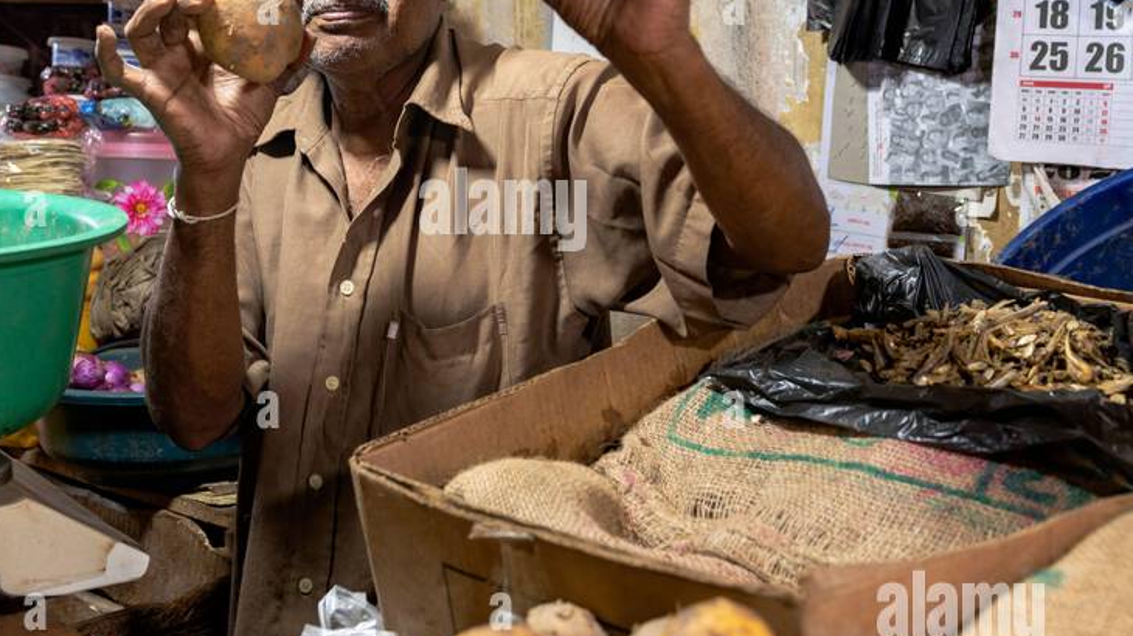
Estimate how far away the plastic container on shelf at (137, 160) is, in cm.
399.6
